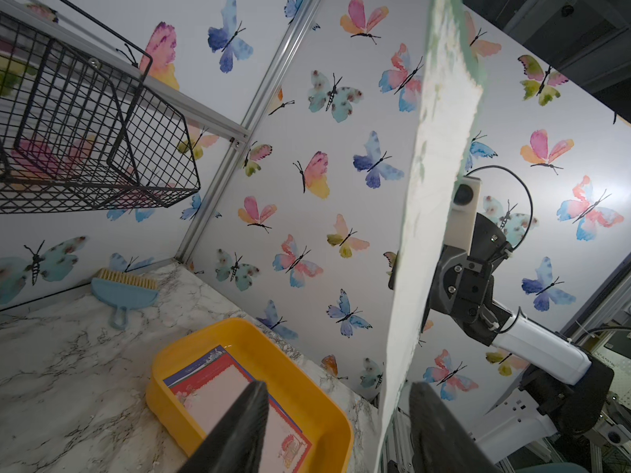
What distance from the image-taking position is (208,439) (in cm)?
6.8

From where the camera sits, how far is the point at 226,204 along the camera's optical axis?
816 millimetres

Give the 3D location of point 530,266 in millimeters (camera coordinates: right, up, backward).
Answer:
(576, -76, -664)

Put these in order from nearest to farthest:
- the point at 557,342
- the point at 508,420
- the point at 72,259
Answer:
1. the point at 557,342
2. the point at 508,420
3. the point at 72,259

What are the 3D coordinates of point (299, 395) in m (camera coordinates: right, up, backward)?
(-0.033, -0.324, -0.575)

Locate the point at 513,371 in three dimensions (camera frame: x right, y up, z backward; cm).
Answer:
(57.4, -36.8, -71.6)

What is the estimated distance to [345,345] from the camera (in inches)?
32.05

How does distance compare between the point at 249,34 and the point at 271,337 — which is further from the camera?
the point at 271,337

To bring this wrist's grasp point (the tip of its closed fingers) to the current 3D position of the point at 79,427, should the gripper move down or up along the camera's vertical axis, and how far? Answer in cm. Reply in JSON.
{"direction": "down", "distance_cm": 18.6}

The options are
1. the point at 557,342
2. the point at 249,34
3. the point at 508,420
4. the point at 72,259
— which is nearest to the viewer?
the point at 557,342

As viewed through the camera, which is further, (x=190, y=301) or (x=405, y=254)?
(x=190, y=301)

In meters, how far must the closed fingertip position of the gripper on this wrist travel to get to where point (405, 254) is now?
0.052

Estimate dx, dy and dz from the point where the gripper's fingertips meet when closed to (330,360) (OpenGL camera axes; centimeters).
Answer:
(4.3, -31.8, -73.7)

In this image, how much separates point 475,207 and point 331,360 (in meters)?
0.706

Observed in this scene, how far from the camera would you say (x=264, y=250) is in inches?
32.22

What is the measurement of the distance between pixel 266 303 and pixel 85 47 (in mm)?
661

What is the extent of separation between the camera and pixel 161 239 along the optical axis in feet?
2.378

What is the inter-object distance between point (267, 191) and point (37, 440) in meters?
0.599

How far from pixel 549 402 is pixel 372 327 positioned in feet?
1.469

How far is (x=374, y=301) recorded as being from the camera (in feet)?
2.541

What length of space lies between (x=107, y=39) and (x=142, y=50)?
39 mm

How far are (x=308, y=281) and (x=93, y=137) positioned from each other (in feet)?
1.839

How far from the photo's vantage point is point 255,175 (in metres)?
0.786

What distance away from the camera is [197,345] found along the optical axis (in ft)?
1.727

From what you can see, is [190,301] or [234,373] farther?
[190,301]

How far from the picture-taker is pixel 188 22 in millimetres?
454

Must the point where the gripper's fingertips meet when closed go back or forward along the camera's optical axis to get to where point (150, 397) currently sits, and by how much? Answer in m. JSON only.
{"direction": "forward", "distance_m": 0.326}
